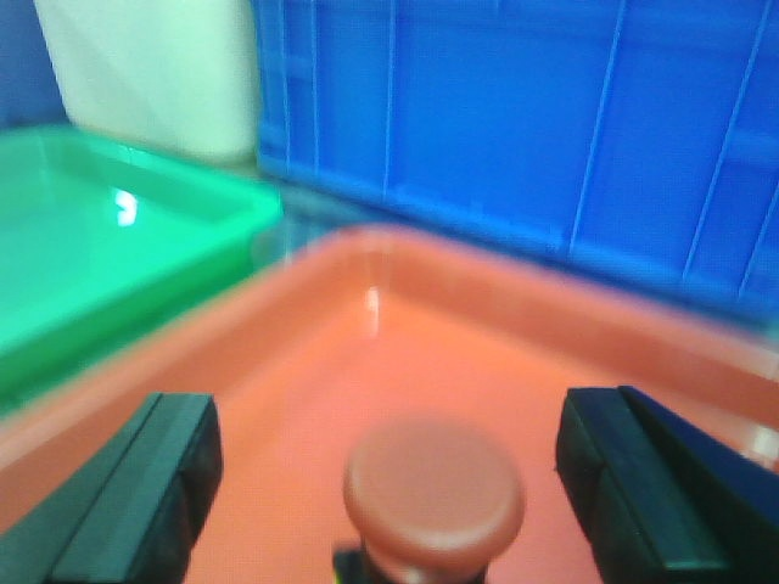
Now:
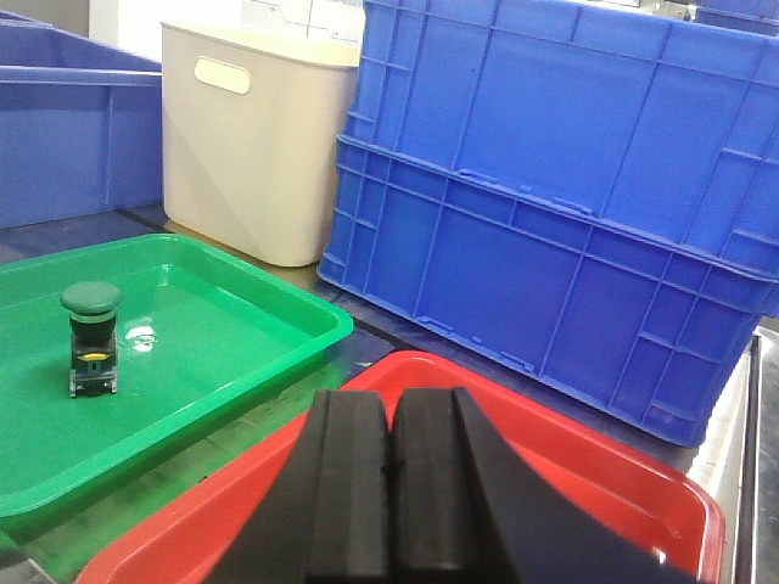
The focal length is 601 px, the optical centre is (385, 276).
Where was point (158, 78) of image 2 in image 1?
out of view
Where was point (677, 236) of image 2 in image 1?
out of view
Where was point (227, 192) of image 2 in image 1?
[122, 67]
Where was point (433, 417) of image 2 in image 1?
on the gripper
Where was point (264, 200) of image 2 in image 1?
[166, 66]
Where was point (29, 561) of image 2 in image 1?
out of view
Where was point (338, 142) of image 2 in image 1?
out of view
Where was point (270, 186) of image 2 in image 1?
[169, 44]
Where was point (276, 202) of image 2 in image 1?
[182, 66]
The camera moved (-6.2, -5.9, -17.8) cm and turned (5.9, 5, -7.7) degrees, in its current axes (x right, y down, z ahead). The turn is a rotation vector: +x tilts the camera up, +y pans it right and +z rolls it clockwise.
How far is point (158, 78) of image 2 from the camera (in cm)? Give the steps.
In image 1: out of view, so can't triangulate
Estimated depth ~ 72.6 cm
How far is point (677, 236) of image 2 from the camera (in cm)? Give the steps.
In image 1: out of view, so can't triangulate
Estimated depth ~ 47.6 cm
